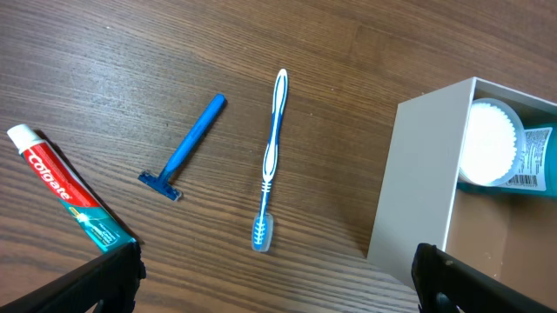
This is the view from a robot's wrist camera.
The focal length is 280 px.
- If you read the photo like a line of Hebrew text, does the toothpaste tube come after or before the middle?
- After.
- To separate the toothpaste tube from the gripper, is it good advice to move the toothpaste tube toward the camera image's right?
- No.
